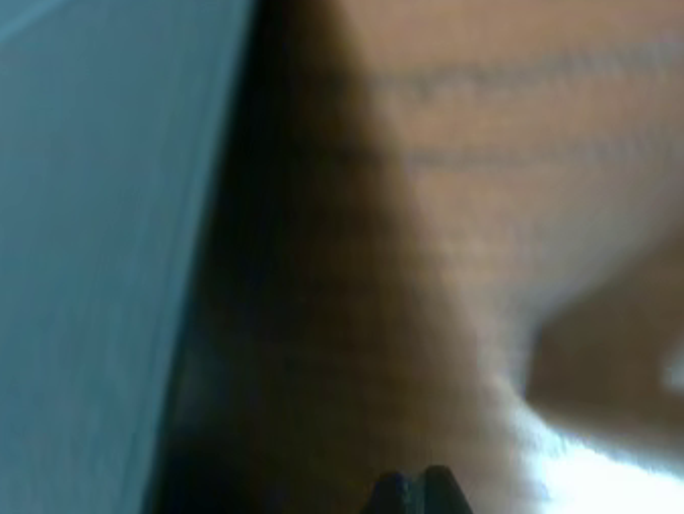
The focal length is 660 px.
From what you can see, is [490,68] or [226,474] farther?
[226,474]

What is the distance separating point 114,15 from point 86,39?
13mm

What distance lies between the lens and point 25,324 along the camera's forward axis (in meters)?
0.144

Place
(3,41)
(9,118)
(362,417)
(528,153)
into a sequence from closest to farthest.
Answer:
(528,153), (362,417), (9,118), (3,41)

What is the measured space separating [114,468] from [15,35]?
0.153 metres

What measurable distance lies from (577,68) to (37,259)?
0.387 ft

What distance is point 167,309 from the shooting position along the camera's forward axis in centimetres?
10.6

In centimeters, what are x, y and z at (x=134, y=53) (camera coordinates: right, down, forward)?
(-4.1, -4.1, 13.9)

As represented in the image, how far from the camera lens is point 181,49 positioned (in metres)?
0.125

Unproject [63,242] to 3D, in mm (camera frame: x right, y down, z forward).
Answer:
(-56, -3, 140)

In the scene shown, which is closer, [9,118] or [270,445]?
[270,445]

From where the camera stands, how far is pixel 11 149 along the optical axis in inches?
7.11

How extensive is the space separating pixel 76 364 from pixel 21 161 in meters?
0.074

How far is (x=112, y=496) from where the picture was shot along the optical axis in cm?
10.3

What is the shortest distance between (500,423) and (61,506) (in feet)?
0.244

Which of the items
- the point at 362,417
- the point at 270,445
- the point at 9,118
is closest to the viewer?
the point at 362,417

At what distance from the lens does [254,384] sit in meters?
0.158

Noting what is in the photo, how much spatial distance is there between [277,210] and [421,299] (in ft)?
0.129

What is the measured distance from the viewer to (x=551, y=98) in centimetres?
8.9

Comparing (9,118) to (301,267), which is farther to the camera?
(9,118)

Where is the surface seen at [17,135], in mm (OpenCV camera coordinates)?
(-84, -32, 181)

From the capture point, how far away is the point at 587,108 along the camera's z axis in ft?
0.279

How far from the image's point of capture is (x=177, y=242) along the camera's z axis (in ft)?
0.356
